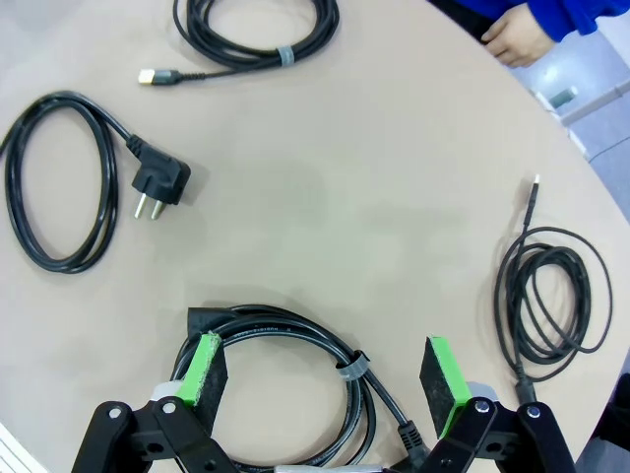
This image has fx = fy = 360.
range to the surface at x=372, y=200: 27.4 centimetres
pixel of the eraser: no eraser in view
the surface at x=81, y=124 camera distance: 23.9 centimetres
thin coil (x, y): x=508, y=295
